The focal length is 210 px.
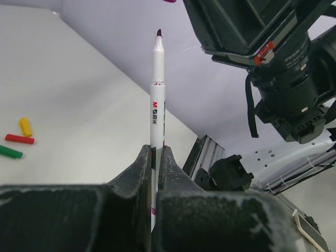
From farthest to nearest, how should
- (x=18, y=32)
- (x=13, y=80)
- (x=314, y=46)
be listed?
(x=18, y=32)
(x=13, y=80)
(x=314, y=46)

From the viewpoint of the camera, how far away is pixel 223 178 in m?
0.44

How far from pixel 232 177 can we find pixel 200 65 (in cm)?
38.4

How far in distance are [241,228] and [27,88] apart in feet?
1.74

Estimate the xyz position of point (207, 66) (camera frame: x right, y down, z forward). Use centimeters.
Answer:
(12.9, -19.6, 66.0)

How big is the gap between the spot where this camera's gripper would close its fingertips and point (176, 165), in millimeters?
36

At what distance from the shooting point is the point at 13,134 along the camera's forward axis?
351 millimetres

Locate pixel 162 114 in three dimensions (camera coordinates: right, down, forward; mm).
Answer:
(-4, -9, 140)

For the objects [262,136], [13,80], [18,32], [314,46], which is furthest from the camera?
[262,136]

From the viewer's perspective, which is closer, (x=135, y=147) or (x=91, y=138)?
(x=91, y=138)

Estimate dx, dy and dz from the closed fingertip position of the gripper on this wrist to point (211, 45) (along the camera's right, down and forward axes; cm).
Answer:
(3.6, -9.0, 2.7)

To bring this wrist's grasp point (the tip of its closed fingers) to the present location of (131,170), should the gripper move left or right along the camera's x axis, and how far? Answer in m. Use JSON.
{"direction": "left", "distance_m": 0.019}

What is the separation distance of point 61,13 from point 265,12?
0.85 m

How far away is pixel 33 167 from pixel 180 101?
509 millimetres

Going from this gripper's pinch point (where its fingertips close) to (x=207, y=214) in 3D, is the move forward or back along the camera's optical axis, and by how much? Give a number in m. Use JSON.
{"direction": "back", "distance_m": 0.117}

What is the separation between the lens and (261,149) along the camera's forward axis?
43.9 cm

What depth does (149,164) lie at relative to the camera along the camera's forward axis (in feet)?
0.42

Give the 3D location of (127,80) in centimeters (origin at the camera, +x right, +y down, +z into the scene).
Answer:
(-14.0, -16.5, 71.6)

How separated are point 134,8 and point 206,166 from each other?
0.56 meters

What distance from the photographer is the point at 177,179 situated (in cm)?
9.3

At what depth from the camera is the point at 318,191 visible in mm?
799

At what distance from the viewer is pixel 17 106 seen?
0.40m

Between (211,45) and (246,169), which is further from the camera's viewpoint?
(246,169)

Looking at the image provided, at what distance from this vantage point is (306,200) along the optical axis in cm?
83.1

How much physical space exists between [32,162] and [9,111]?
12.1 cm

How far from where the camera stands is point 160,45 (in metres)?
0.13
